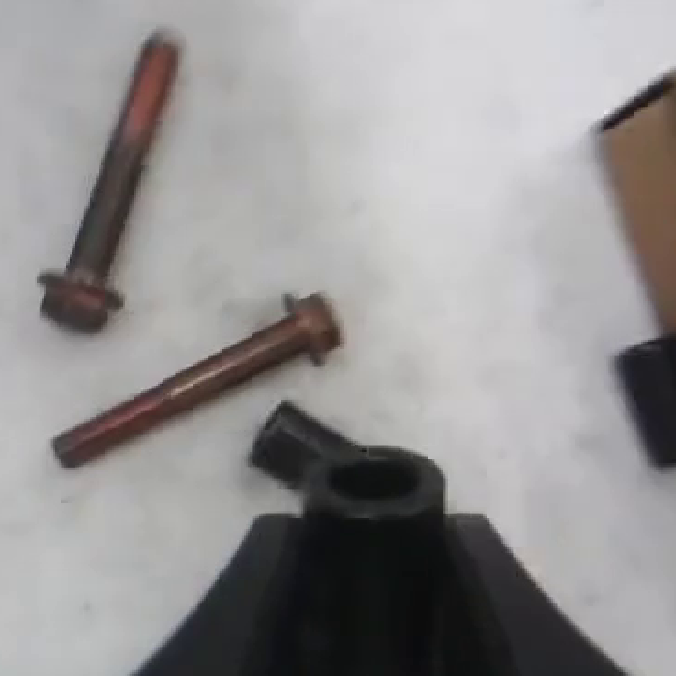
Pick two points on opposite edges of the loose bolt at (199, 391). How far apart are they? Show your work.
Real span ≈ 7.3 cm
Edges: (75, 467), (331, 312)
Apparent span = √((331 - 75)² + (467 - 312)²) = 299 px
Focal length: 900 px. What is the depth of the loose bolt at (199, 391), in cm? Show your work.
Distance = focal length × real span / apparent span = 900 × 7.3 / 299 = 22.0 cm
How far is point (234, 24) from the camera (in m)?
0.234
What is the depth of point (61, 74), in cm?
22.4
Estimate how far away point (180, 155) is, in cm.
23.0
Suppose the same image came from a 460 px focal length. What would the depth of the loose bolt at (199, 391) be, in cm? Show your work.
Distance = focal length × real span / apparent span = 460 × 7.3 / 299 = 11.2 cm
